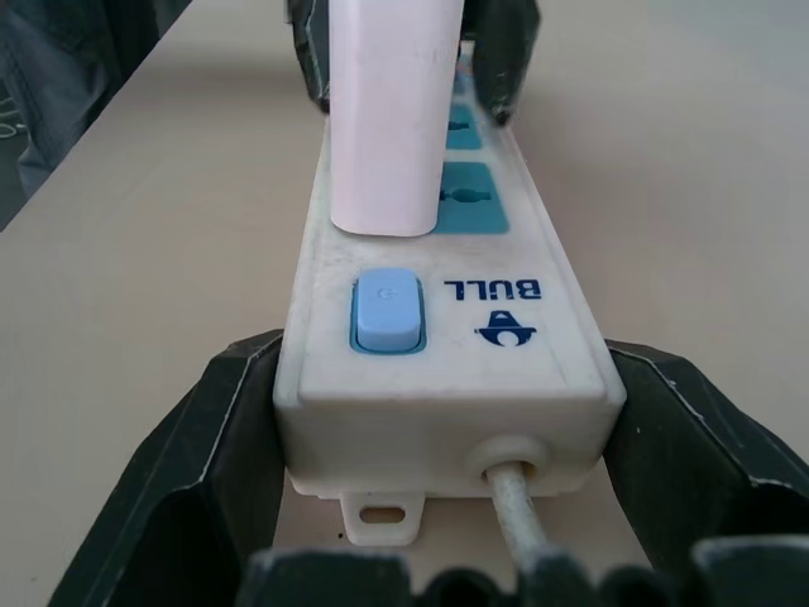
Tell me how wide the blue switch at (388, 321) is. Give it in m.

0.011

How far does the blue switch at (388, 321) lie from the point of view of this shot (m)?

0.082

